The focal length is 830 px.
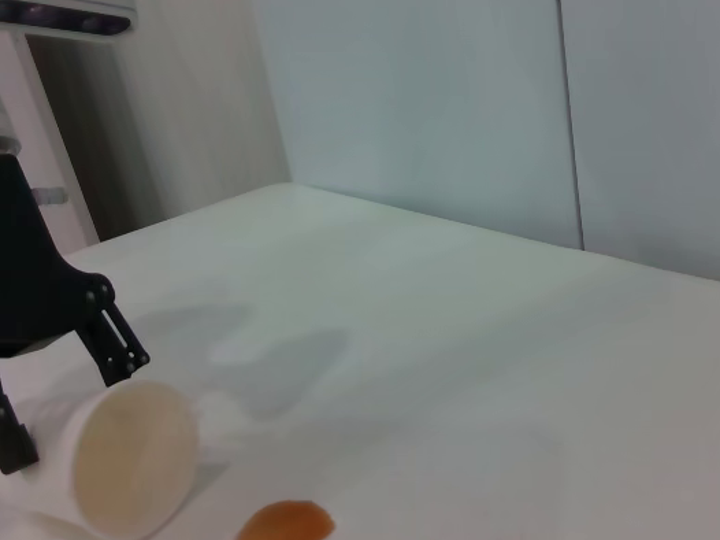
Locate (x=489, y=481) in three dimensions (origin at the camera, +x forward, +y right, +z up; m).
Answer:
(0.383, 0.060, -0.097)

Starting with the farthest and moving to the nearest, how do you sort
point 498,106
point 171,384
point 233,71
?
point 233,71
point 498,106
point 171,384

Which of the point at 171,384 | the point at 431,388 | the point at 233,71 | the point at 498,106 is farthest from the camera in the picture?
the point at 233,71

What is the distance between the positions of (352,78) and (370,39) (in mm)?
52

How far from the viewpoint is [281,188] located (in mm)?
916

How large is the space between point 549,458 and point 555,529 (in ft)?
0.156

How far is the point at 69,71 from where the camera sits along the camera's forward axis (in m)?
1.733

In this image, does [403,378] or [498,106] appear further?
[498,106]

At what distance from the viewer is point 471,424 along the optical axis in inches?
16.85

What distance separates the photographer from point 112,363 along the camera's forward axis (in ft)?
1.278

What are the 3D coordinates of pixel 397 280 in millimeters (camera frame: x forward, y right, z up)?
(620, 28, -8)

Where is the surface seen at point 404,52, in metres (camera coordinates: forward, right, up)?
(0.681, 0.037, 0.180)

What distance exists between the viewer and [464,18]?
611 mm

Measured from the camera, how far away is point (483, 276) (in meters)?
0.594

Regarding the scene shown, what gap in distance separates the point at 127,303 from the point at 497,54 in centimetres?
35.1

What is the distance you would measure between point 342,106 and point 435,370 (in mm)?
373

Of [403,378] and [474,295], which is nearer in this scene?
[403,378]

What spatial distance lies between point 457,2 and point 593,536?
0.412 m

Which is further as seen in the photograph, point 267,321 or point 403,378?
point 267,321

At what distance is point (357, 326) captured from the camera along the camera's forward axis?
22.02 inches

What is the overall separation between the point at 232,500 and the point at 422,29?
40.4 centimetres

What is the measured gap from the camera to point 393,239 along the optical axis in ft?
2.304

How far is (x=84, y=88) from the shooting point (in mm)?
1706
